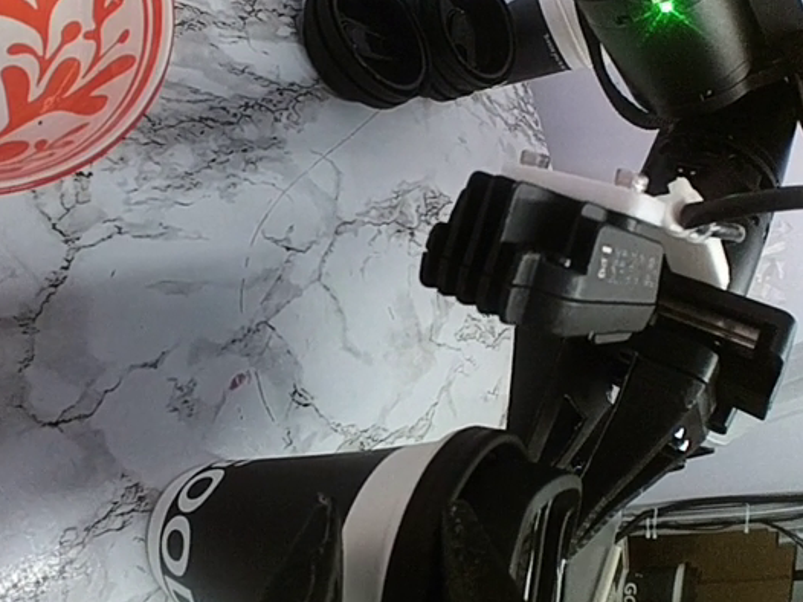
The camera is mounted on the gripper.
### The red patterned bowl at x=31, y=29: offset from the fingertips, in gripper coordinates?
Left 10.9 cm, then up 10.0 cm, then forward 7.6 cm

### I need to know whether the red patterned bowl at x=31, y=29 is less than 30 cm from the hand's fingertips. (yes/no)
Yes

